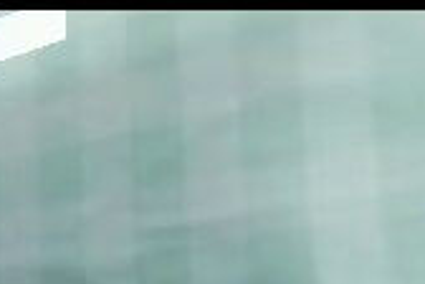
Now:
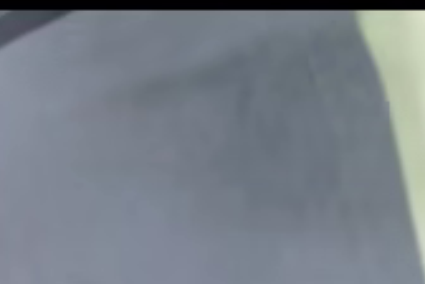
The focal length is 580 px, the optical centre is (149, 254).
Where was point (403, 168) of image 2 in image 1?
out of view
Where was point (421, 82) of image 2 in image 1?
out of view
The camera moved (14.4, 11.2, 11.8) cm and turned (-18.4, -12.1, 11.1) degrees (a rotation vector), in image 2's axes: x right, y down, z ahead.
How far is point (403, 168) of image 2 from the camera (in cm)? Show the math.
Same point in image 1: out of view, so can't triangulate
Depth: about 20.2 cm
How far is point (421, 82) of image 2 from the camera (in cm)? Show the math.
Same point in image 1: out of view, so can't triangulate
Depth: about 19.1 cm
